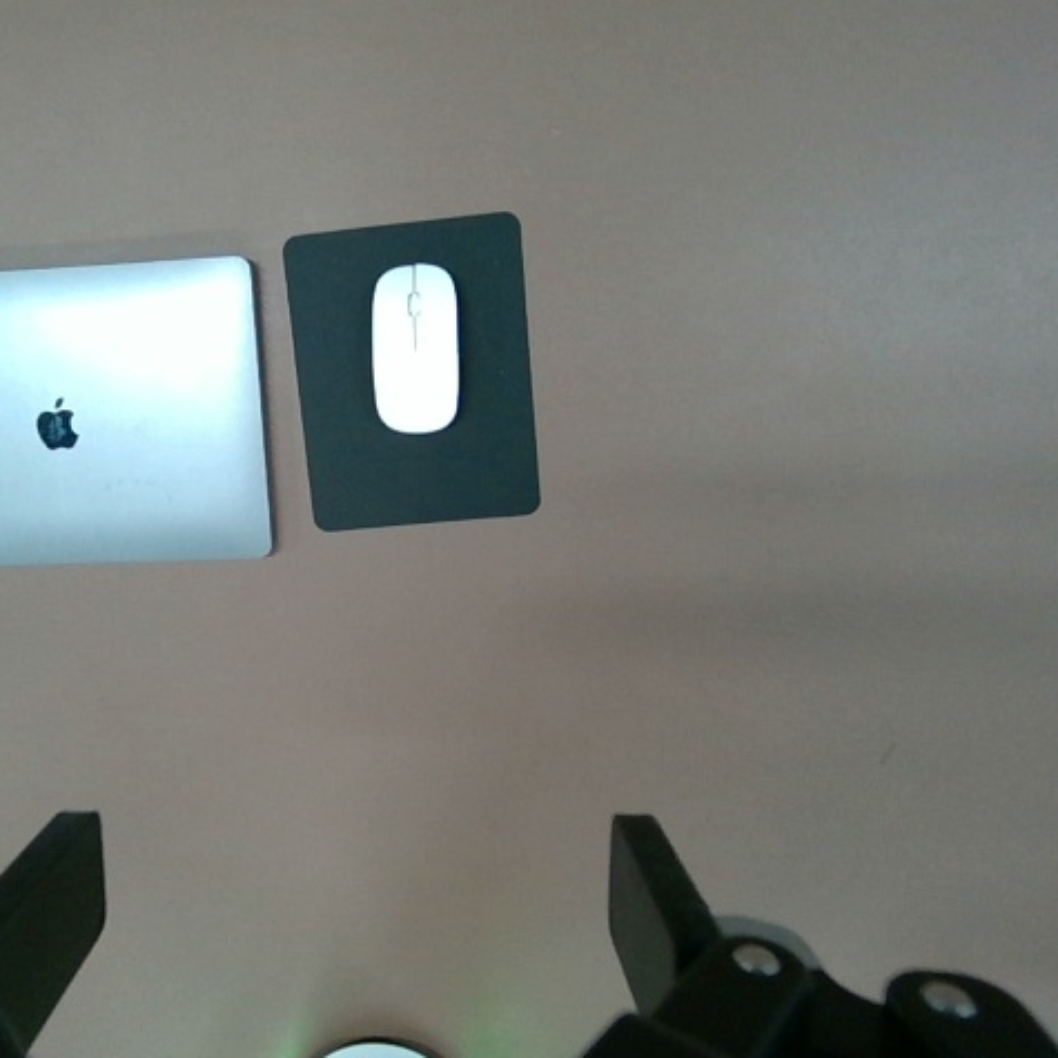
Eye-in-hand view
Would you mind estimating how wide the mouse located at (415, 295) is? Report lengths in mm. 58 mm
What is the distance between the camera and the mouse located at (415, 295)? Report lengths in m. Roughly 0.586 m.
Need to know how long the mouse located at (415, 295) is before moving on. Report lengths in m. Around 0.115 m long.
